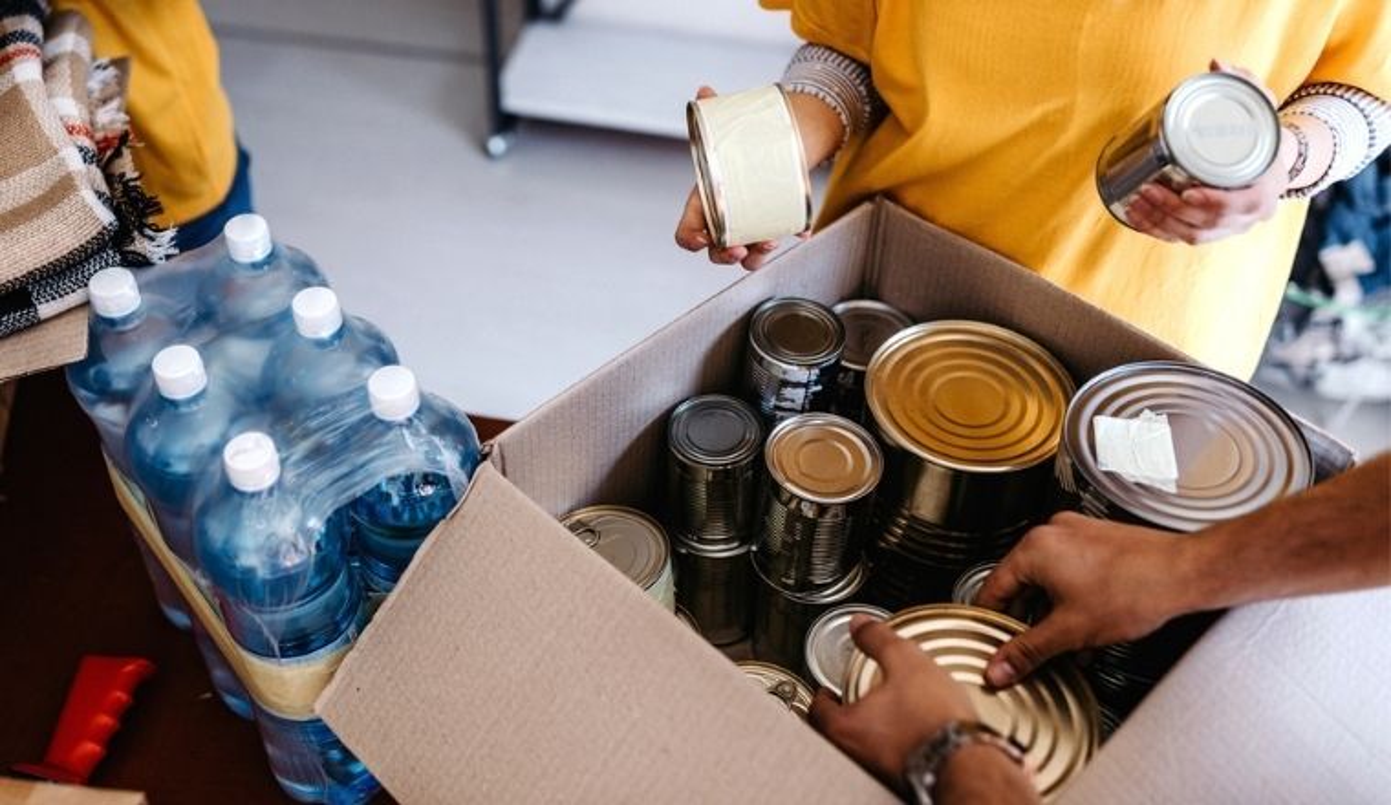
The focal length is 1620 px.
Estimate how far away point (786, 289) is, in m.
1.232
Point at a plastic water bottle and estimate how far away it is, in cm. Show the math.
Location: (182, 469)
Edge pixels: (167, 348), (233, 710)
Span in the image = √((233 − 167)² + (710 − 348)²) = 368 px
Real span ≈ 23.2 cm
Distance = focal length × real span ÷ span in the image = 1620 × 23.2 ÷ 368 = 102.1 cm
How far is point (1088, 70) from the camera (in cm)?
114.3
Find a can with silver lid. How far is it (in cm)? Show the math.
Location: (1192, 141)
Edge pixels: (1097, 182), (1274, 107)
Span in the image = √((1274 − 1097)² + (182 − 107)²) = 192 px
Real span ≈ 12.4 cm
Distance = focal length × real span ÷ span in the image = 1620 × 12.4 ÷ 192 = 104.6 cm
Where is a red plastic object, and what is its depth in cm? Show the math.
Location: (88, 718)
Edge pixels: (50, 778), (129, 657)
Span in the image = √((129 − 50)² + (778 − 657)²) = 145 px
Real span ≈ 9.7 cm
Distance = focal length × real span ÷ span in the image = 1620 × 9.7 ÷ 145 = 108.4 cm
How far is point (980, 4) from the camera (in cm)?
114.6
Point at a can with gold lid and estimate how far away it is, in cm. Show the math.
Location: (1005, 710)
Edge pixels: (890, 619), (1095, 751)
Span in the image = √((1095 − 890)² + (751 − 619)²) = 244 px
Real span ≈ 14.6 cm
Distance = focal length × real span ÷ span in the image = 1620 × 14.6 ÷ 244 = 96.9 cm
